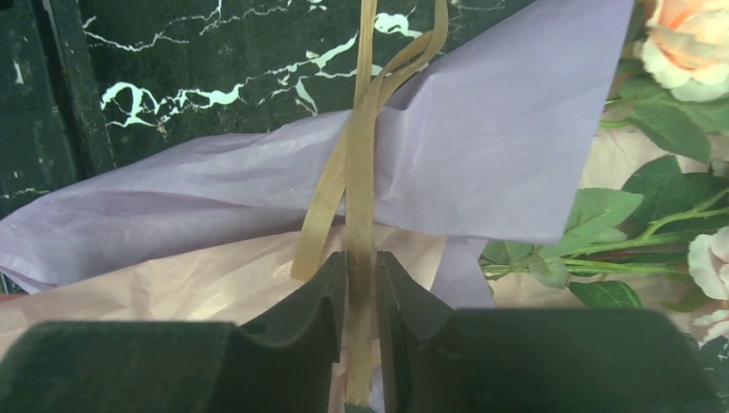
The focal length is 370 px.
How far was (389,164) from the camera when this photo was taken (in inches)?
5.48

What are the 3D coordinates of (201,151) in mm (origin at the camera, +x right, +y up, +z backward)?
(-72, 26, -163)

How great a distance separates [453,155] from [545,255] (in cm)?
9.6

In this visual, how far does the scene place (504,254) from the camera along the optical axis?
199 millimetres

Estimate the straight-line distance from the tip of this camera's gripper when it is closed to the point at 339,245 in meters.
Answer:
0.010

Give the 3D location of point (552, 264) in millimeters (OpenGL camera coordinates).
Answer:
(103, -30, -204)

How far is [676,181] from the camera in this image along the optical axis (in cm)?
21.5

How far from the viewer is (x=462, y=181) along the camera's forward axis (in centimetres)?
13.5

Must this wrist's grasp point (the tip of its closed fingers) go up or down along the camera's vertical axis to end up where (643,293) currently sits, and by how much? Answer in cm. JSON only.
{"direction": "down", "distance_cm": 2.8}

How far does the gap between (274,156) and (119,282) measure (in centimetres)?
9.5

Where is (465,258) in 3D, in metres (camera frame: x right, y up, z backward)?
(0.044, -0.021, -0.164)

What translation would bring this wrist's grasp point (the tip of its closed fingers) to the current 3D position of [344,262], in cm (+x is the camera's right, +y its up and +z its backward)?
(-0.6, 0.0, 1.5)

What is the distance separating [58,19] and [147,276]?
0.592 feet

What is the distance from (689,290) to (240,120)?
0.871ft

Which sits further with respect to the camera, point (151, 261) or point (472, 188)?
point (151, 261)

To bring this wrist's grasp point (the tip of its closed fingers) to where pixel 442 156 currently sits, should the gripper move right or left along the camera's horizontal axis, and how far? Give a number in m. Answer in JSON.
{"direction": "right", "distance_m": 0.030}

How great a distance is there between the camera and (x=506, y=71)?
0.140 meters

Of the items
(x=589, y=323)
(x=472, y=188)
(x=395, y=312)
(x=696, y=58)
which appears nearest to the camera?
(x=589, y=323)

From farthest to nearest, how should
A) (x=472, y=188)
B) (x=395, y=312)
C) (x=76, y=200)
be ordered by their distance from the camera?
(x=76, y=200) > (x=472, y=188) > (x=395, y=312)

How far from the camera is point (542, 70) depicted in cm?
13.9

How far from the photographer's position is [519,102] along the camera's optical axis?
137 millimetres

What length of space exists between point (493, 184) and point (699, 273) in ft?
0.433

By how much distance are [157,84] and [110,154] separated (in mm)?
55

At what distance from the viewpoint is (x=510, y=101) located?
0.138 metres

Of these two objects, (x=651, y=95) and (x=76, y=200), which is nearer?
(x=651, y=95)

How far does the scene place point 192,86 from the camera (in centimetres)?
22.6
